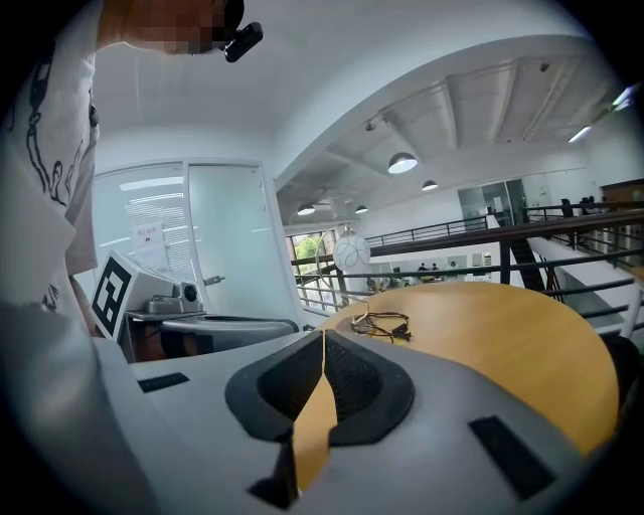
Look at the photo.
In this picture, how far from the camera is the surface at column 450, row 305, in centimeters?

50.1 centimeters.

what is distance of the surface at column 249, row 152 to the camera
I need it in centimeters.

165.3 centimeters.

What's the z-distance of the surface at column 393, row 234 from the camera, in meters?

6.085 meters.

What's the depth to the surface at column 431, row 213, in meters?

5.019 meters.

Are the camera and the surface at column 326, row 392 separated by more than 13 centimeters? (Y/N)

Y.

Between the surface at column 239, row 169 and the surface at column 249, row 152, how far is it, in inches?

12.1 inches.

